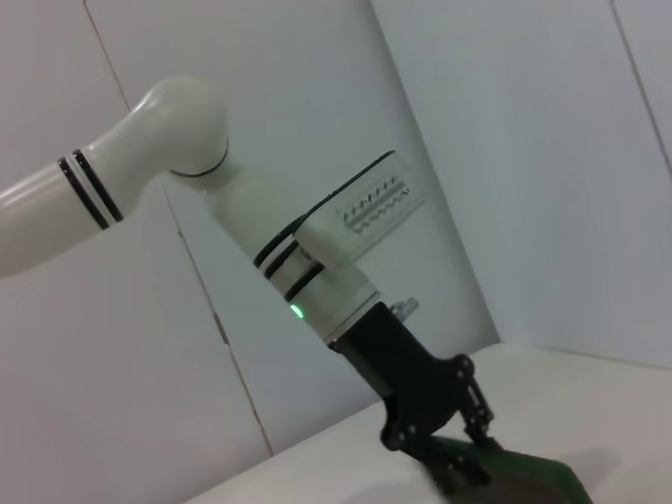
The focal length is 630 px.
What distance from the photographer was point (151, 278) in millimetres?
762

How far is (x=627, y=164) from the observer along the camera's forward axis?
57.1 cm

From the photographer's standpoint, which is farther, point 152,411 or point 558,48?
point 152,411

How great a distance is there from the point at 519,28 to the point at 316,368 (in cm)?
48.0

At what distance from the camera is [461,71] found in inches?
28.56

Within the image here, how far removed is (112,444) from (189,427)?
0.089m

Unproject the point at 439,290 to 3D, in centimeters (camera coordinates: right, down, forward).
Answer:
(13.7, 5.0, 90.1)

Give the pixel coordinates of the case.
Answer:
(530, 478)

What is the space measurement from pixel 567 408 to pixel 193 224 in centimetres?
46.8

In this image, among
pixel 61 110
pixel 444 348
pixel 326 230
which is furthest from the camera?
pixel 444 348

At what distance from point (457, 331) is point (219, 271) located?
0.352m

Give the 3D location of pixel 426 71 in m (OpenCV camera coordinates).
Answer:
(0.104, -0.227, 0.790)

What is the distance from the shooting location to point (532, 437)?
1.984ft

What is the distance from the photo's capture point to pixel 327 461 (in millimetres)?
745

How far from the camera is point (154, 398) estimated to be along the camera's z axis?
30.40 inches

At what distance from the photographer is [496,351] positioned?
0.874m

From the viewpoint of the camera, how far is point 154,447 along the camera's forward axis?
0.777 m

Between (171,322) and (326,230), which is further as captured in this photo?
(171,322)
